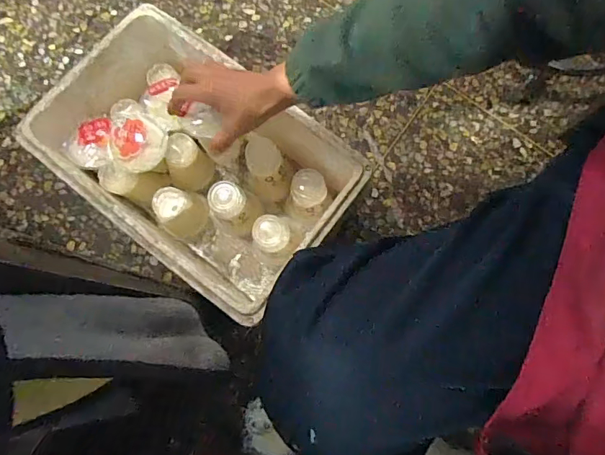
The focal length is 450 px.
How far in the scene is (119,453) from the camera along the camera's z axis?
57.8 centimetres

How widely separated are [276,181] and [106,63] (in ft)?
1.05

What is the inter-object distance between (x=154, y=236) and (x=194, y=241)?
178 mm

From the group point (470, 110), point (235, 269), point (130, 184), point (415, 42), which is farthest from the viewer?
point (470, 110)

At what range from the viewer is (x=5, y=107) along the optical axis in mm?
894

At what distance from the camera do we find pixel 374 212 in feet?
2.73

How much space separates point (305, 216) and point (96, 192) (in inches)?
12.79

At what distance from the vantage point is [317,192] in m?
0.71

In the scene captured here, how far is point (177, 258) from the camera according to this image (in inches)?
24.31

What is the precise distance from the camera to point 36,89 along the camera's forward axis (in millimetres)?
904

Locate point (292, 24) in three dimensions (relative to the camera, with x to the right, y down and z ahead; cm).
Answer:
(-2.1, -41.9, 91.1)

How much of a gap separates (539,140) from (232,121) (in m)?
0.63

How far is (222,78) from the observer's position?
0.56 metres

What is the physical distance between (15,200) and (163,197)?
36.2 cm

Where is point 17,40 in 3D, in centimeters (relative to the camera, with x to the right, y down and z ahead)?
(-58.2, -38.3, 92.2)

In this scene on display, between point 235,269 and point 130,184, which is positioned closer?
point 130,184

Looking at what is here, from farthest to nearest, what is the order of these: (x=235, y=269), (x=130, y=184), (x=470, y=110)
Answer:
(x=470, y=110), (x=235, y=269), (x=130, y=184)

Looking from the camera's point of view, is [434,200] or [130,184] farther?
[434,200]

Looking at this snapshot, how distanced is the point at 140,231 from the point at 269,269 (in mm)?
244

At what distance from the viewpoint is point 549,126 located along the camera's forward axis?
2.839 feet

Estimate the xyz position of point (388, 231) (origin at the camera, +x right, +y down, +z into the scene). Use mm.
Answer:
(159, 6, 826)

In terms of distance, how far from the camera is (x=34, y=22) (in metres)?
0.93

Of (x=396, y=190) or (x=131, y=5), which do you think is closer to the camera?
(x=396, y=190)
